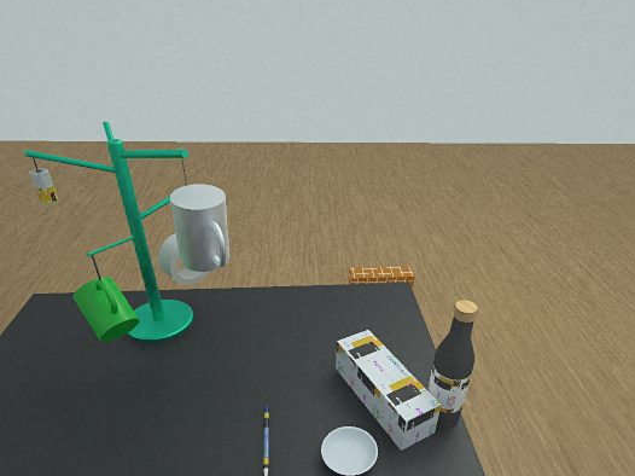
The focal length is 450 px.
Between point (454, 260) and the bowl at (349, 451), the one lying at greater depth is point (454, 260).
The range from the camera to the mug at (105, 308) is 29.9 in.
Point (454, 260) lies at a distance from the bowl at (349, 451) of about 91.4 in.
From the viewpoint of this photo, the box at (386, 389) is 27.1 in away.
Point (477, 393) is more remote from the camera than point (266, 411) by 43.9 in.
